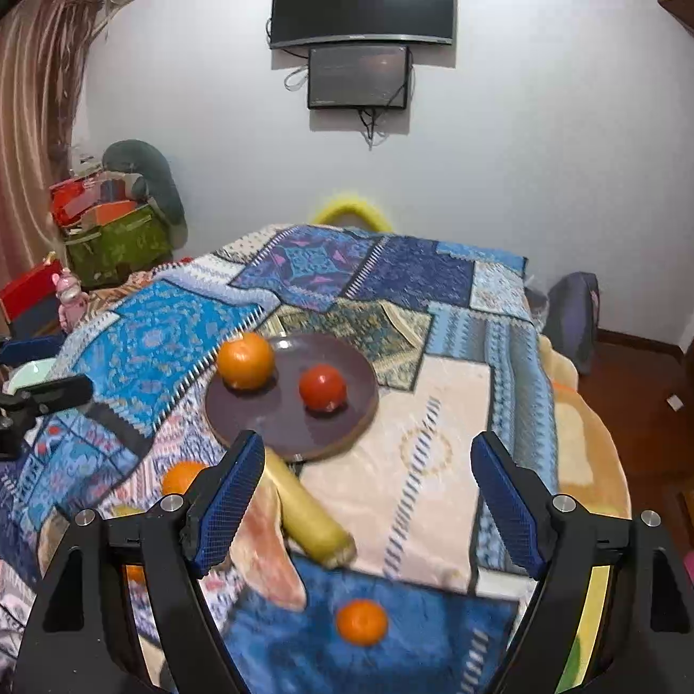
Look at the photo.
Moving straight at a fixed speed, which of the red tomato at [320, 386] or the orange at [362, 620] would take the camera more seconds to touch?
the red tomato
If the picture were flipped upside down, would the red tomato at [320, 386] be above the orange at [362, 620]?
no
